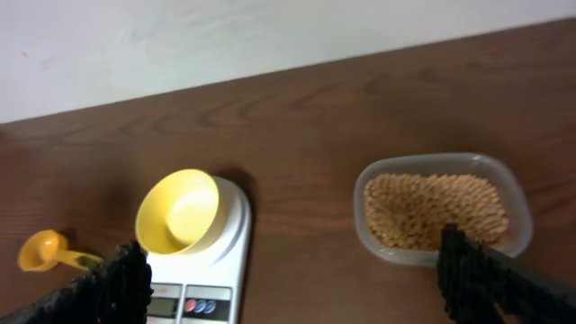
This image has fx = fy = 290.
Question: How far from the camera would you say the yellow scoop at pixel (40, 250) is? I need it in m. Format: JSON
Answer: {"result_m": 0.493}

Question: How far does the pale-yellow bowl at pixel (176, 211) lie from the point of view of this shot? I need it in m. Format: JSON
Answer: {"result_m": 0.426}

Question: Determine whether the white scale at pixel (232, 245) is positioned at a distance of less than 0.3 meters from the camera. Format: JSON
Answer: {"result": false}

